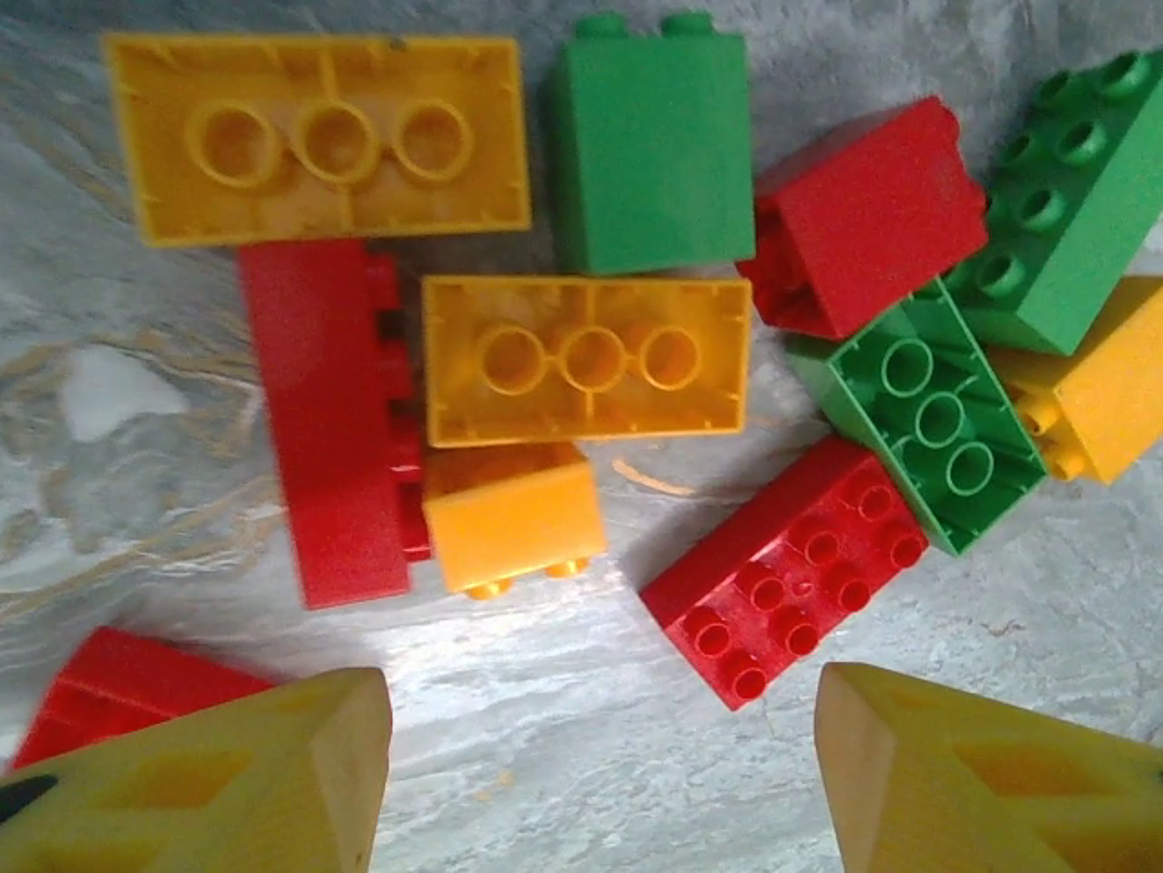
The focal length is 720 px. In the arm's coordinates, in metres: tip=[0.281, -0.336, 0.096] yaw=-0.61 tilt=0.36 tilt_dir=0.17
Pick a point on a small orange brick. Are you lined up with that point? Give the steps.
Small orange brick: pixel (513, 519)
Spot straight below the gripper: (538, 575)
Gap right in the image ≈ -0.005 m
Gap up in the image ≈ 0.011 m
Image right, in the arm's axes = (cos(yaw), sin(yaw)) = (cos(-0.61), sin(-0.61)) = (0.820, -0.573)
Image up, in the arm's axes = (-sin(yaw), cos(yaw)) = (0.573, 0.820)
Move = gap right × image right + gap up × image up = -0.005 × (0.820, -0.573) + 0.011 × (0.573, 0.820) = (0.002, 0.012) m
Goal = tip + move = (0.281, -0.336) + (0.002, 0.012) = (0.283, -0.324) m
Length of the move = √(0.002² + 0.012²) = 0.012 m
Lined up (within 0.02 m)? 0.012 < 0.02, so yes
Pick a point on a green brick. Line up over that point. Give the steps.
Green brick: pixel (931, 422)
Spot straight below the gripper: (538, 575)
Gap right in the image ≈ 0.097 m
Gap up in the image ≈ 0.022 m
Image right, in the arm's axes = (cos(yaw), sin(yaw)) = (cos(-0.61), sin(-0.61)) = (0.820, -0.573)
Image up, in the arm's axes = (-sin(yaw), cos(yaw)) = (0.573, 0.820)
Move = gap right × image right + gap up × image up = 0.097 × (0.820, -0.573) + 0.022 × (0.573, 0.820) = (0.092, -0.038) m
Goal = tip + move = (0.281, -0.336) + (0.092, -0.038) = (0.373, -0.374) m
Length of the move = √(0.092² + (-0.038)²) = 0.100 m
Already lined up (within 0.02 m)? 0.100 ≥ 0.02, so no
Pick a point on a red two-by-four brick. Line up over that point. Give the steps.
Red two-by-four brick: pixel (780, 573)
Spot straight below the gripper: (538, 575)
Gap right in the image ≈ 0.059 m
Gap up in the image ≈ -0.011 m
Image right, in the arm's axes = (cos(yaw), sin(yaw)) = (cos(-0.61), sin(-0.61)) = (0.820, -0.573)
Image up, in the arm's axes = (-sin(yaw), cos(yaw)) = (0.573, 0.820)
Move = gap right × image right + gap up × image up = 0.059 × (0.820, -0.573) + (-0.011) × (0.573, 0.820) = (0.042, -0.043) m
Goal = tip + move = (0.281, -0.336) + (0.042, -0.043) = (0.323, -0.379) m
Length of the move = √(0.042² + (-0.043)²) = 0.060 m
Already lined up (within 0.02 m)? 0.060 ≥ 0.02, so no
